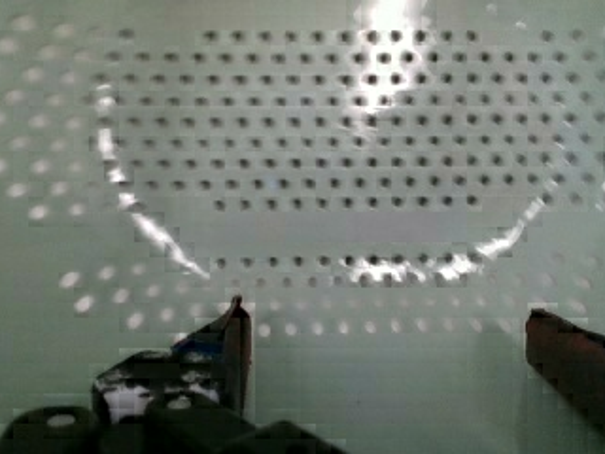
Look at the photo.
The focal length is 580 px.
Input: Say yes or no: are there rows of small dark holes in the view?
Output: Yes, there are.
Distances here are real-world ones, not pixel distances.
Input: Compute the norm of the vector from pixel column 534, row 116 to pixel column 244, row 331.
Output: 4.7 inches
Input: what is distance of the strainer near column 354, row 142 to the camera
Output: 7.7 inches
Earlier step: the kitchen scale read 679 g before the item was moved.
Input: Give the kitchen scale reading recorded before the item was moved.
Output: 679 g
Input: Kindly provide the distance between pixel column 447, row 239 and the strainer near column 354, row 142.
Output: 1.7 inches
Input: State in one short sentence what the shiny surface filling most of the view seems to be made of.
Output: It seems to be made of shiny metal.
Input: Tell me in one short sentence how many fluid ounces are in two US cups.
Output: Two US cups contain 16 US fluid ounces.
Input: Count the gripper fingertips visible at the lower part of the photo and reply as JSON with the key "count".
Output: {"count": 2}
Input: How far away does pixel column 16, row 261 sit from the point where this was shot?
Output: 7.3 inches
